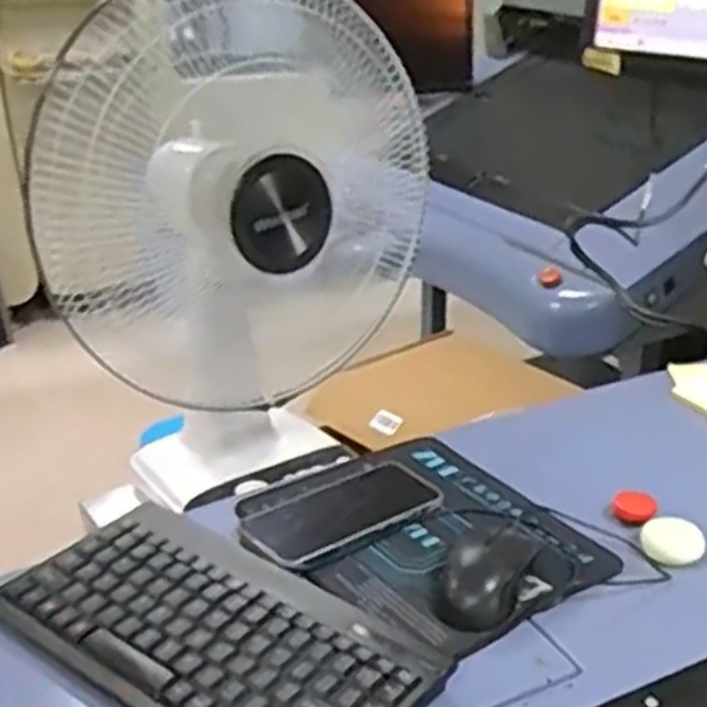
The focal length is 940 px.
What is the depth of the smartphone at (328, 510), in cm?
75.6
